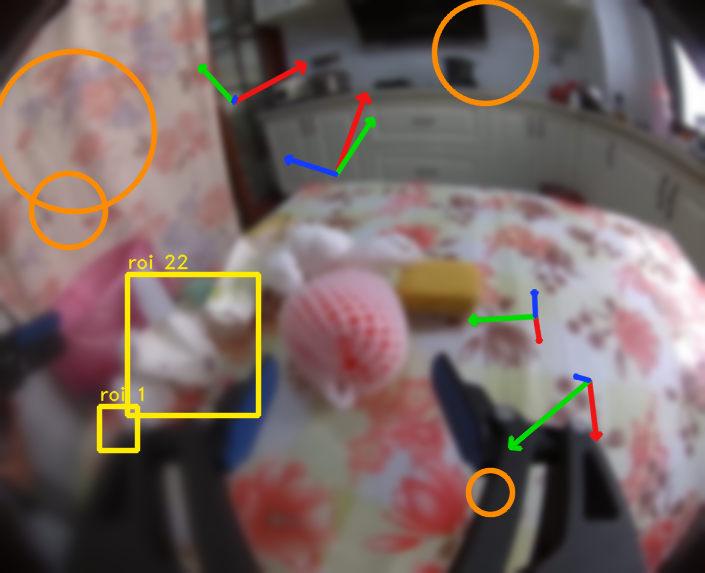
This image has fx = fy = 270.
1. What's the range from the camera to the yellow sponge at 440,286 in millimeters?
Roughly 205 mm.
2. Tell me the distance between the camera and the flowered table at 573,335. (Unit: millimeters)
Roughly 176 mm.
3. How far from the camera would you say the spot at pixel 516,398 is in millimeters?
Roughly 153 mm.
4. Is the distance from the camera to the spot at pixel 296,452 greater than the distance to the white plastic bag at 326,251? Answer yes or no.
No.
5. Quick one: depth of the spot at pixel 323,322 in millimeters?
Roughly 155 mm.
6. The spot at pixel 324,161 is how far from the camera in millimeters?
Roughly 1709 mm.
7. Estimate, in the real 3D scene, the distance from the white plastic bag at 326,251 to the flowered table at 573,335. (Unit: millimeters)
Roughly 232 mm.
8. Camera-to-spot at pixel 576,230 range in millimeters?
Roughly 286 mm.
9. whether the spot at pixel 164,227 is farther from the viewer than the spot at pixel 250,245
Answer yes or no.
Yes.
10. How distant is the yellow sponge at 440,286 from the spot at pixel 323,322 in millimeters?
Roughly 101 mm.
